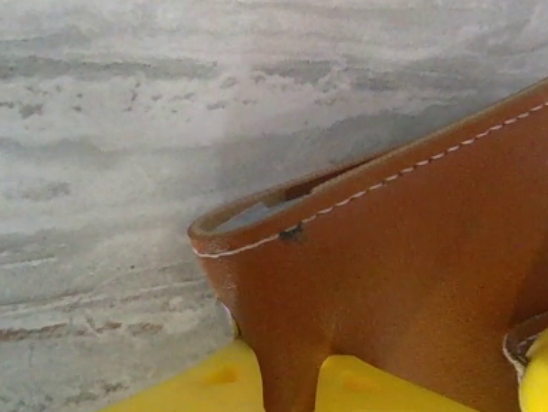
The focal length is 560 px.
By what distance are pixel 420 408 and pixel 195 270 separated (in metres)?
0.042

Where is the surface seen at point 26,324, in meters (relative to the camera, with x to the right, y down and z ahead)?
(-0.038, 0.018, 0.087)

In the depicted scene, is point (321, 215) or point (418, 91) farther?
point (418, 91)

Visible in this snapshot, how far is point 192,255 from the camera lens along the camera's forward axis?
94mm

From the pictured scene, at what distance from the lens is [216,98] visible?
9.0 centimetres

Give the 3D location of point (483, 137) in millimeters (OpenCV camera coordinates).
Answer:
(34, -11, 90)

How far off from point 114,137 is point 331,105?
0.037m

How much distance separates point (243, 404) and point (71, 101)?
5.0 centimetres

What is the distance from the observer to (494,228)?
0.310ft

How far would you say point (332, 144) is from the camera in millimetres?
99

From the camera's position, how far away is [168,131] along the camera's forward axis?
0.089m

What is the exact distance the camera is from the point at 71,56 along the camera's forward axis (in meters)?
0.081

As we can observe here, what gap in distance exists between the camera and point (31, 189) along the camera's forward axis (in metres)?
0.083

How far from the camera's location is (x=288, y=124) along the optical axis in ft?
0.313

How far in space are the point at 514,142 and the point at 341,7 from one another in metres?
0.037

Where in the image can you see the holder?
(446, 240)
